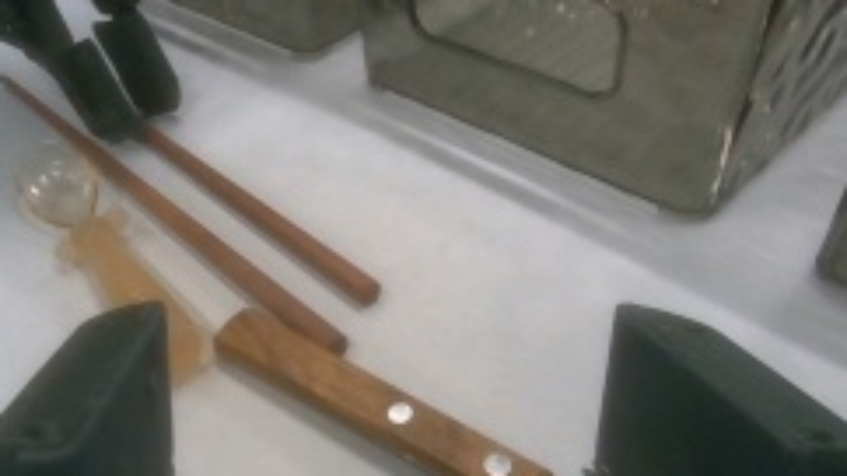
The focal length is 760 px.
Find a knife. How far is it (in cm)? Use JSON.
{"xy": [320, 379], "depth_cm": 19.8}
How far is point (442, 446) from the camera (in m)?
0.176
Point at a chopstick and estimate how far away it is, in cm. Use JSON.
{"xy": [264, 292], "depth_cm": 23.5}
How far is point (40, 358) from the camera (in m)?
0.231
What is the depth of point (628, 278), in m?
0.221
